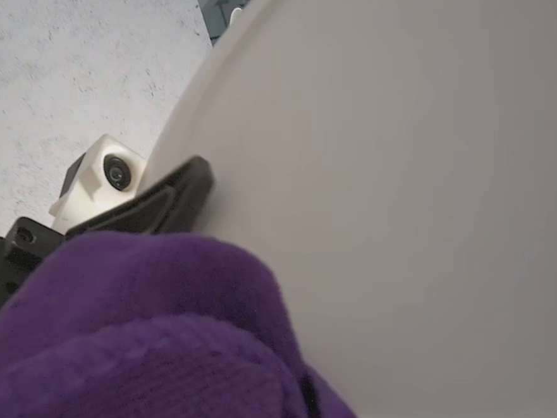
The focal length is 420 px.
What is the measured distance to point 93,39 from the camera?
0.626 metres

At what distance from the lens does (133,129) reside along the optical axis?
2.156ft

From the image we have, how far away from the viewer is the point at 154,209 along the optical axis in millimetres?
115

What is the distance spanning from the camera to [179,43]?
2.323 ft

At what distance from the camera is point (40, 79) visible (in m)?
0.578

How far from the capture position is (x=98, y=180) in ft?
0.632

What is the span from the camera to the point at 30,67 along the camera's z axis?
0.571 meters
